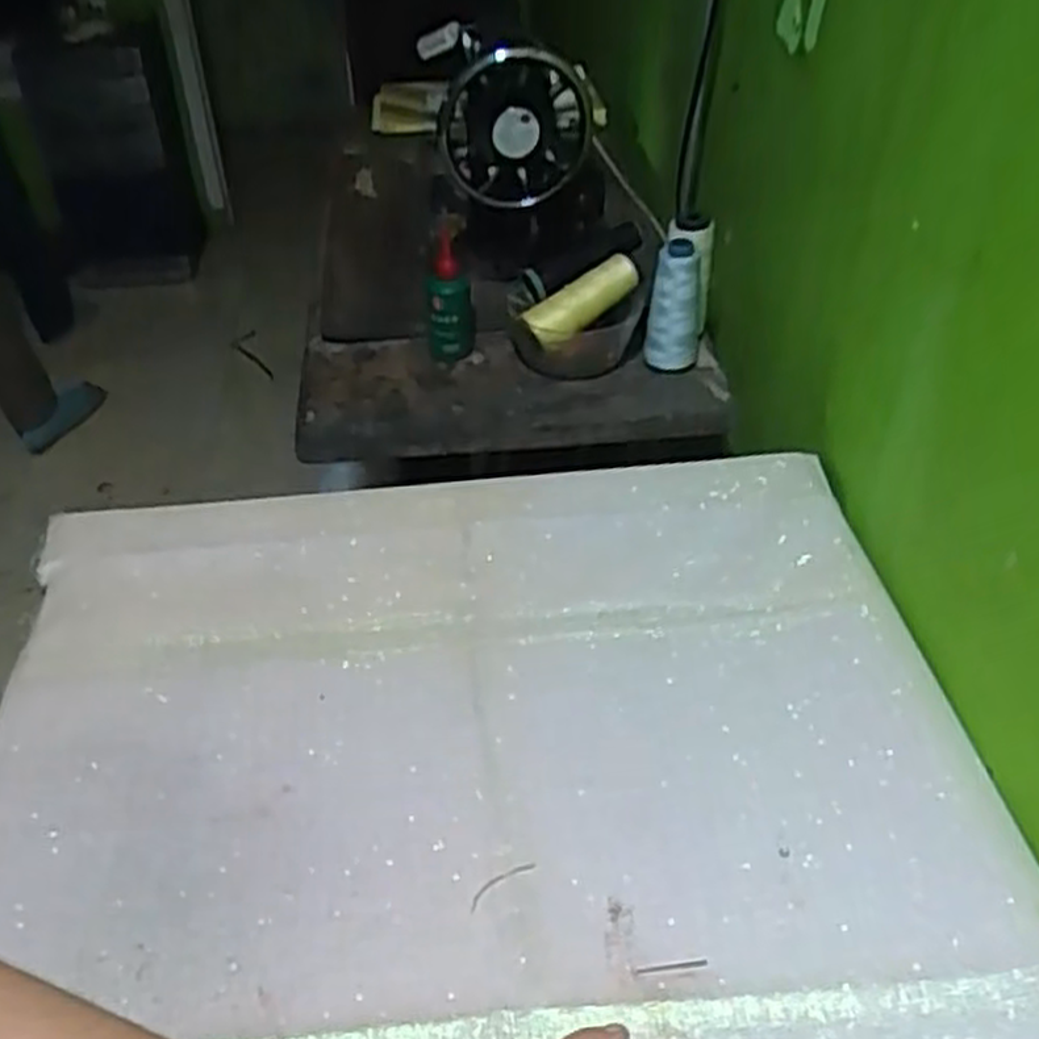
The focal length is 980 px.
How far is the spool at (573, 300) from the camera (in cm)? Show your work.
Endpoints: (531, 333), (636, 266)
Real size ≈ 11.2 cm
Apparent size = √((636 − 531)² + (333 − 266)²) = 125 px
Depth = focal length × real size / apparent size = 980 × 11.2 / 125 = 87.8 cm
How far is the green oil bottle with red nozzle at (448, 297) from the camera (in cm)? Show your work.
Endpoints: (448, 231), (448, 364)
Real size ≈ 12.4 cm
Apparent size = 364 − 231 = 133 px
Depth = focal length × real size / apparent size = 980 × 12.4 / 133 = 91.4 cm
